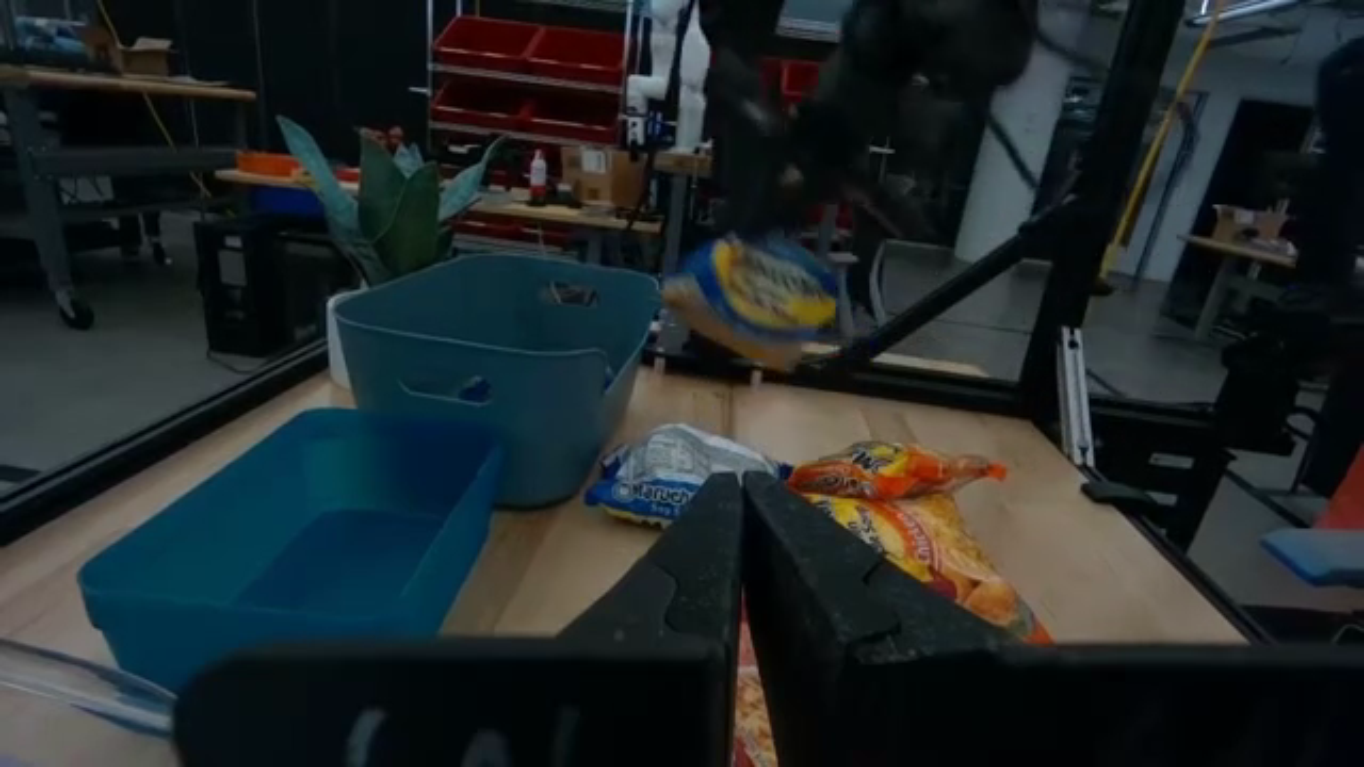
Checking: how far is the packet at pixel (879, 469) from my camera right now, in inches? Around 18.8 inches.
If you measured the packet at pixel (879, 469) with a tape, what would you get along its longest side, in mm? Estimated 163 millimeters.
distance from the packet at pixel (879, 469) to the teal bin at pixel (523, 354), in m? 0.251 meters
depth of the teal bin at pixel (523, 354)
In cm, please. Around 41.2 centimeters.
